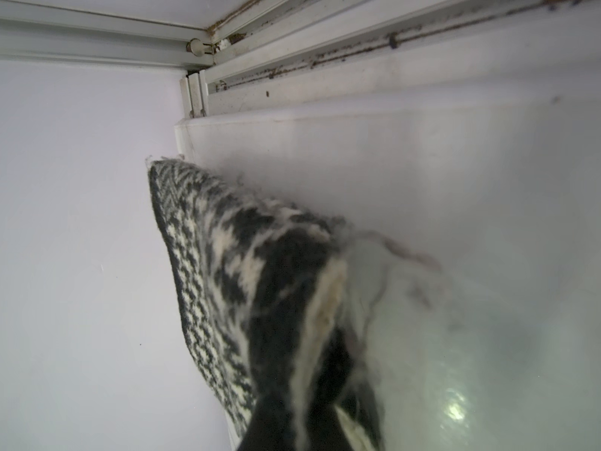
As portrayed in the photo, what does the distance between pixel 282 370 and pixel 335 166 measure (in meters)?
0.077

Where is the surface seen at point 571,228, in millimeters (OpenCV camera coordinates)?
(63, 1, 61)

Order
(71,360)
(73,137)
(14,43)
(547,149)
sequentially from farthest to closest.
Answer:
(71,360)
(73,137)
(14,43)
(547,149)

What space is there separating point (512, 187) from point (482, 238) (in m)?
0.015

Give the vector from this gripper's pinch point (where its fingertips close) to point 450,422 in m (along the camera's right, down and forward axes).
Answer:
(0.061, 0.022, 0.005)

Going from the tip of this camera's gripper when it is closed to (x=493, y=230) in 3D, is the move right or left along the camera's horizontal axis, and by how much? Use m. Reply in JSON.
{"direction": "right", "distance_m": 0.058}

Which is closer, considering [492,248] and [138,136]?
[492,248]

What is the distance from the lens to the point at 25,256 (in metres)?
0.232

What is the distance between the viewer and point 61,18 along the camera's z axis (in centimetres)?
18.7

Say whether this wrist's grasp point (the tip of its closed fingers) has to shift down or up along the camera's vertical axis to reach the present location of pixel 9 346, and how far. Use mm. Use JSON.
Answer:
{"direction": "down", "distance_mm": 62}

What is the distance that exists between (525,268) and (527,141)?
31 millimetres

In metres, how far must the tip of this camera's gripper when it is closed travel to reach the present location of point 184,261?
0.123

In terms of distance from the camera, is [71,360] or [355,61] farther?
[71,360]

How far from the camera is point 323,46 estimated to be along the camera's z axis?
0.114 meters

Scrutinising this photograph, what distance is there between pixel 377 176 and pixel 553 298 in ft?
0.191

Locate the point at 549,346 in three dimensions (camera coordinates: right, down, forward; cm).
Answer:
(6.8, 3.1, 7.3)

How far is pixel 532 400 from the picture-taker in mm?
79

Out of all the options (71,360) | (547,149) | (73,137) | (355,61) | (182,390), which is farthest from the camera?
(182,390)

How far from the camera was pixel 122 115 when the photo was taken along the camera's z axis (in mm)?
250

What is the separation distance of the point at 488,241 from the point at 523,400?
0.158 ft

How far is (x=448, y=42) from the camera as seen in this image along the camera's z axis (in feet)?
0.236

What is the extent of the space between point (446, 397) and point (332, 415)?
62 mm

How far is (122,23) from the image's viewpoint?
0.687ft

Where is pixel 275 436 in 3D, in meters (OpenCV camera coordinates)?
(-0.006, 0.046, 0.060)

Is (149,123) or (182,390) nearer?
(149,123)

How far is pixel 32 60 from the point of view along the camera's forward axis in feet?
0.662

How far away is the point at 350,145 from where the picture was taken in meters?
0.102
